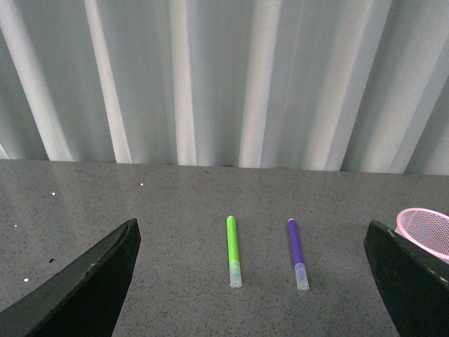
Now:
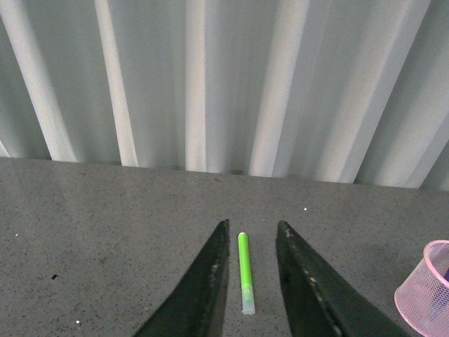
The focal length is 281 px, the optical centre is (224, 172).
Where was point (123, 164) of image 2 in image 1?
[118, 161]
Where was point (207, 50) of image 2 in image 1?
[191, 47]
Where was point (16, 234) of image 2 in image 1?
[15, 225]
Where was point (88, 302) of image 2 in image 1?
hidden
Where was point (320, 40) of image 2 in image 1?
[296, 34]
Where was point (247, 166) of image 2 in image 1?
[236, 159]
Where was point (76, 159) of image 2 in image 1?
[72, 158]
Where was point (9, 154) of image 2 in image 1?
[8, 156]
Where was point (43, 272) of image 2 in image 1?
[41, 257]
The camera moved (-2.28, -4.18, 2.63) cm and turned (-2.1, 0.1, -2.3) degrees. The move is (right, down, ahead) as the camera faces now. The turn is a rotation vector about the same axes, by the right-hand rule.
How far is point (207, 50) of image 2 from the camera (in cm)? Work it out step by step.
Same point in image 1: (191, 47)
Lens distortion: small
With the camera's turn undone = (191, 47) rotated by (2.1, -0.1, 2.3) degrees = (195, 33)
Parallax in y = 33 − 50 = -17 px
Pixels from centre = 33 − 172 = -139 px
Depth = (focal length × move down − pixels from centre × move ahead) ÷ parallax = (281 × (-4.18) − (-139) × 2.63) ÷ (-17) = (-1174.58 − (-365.57)) ÷ (-17) = -809.01 ÷ (-17) = 47.6 cm
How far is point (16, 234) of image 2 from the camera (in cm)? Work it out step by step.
Same point in image 1: (15, 225)
Lens distortion: small
With the camera's turn undone = (15, 225) rotated by (2.1, -0.1, 2.3) degrees = (14, 206)
Parallax in y = 206 − 234 = -28 px
Pixels from centre = 206 − 172 = 34 px
Depth = (focal length × move down − pixels from centre × move ahead) ÷ parallax = (281 × (-4.18) − 34 × 2.63) ÷ (-28) = (-1174.58 − 89.42) ÷ (-28) = -1264 ÷ (-28) = 45.1 cm
